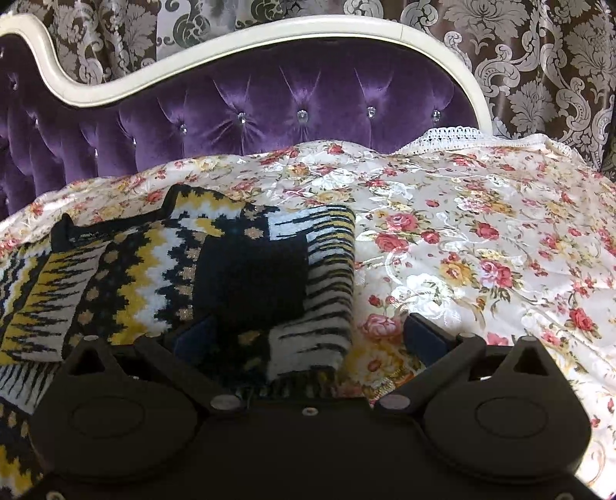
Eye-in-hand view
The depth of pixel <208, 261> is 16.0 cm.
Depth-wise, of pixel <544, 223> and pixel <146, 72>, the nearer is pixel <544, 223>.
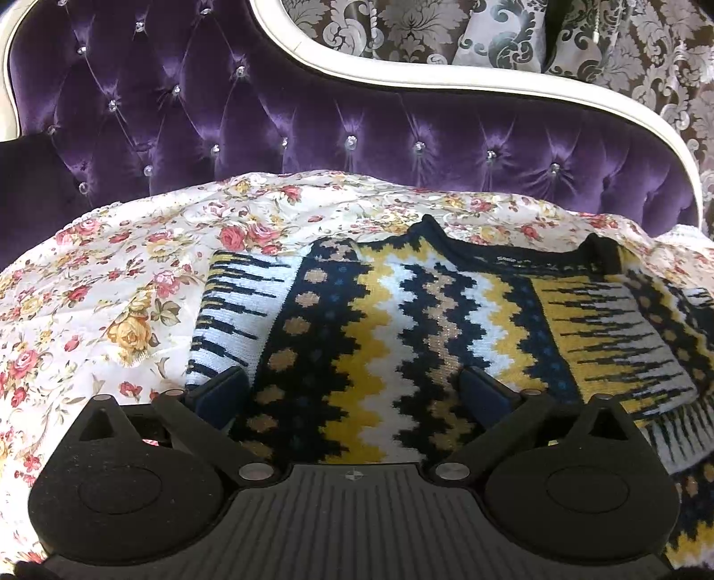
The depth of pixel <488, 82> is 35.3 cm.
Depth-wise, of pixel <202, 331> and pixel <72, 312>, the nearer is pixel <202, 331>.
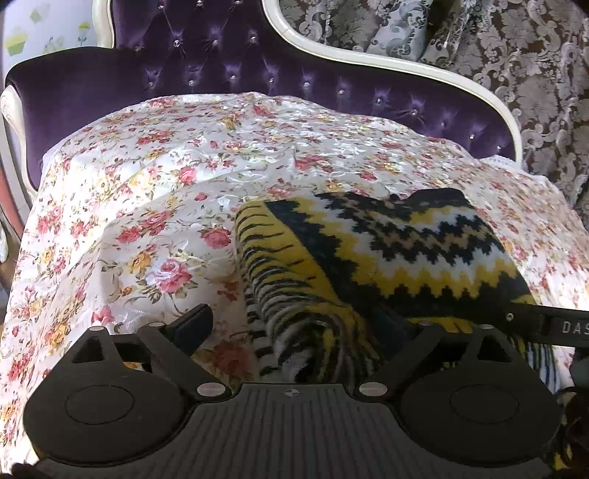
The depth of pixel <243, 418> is 5.2 cm.
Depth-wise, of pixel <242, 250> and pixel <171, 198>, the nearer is pixel <242, 250>.
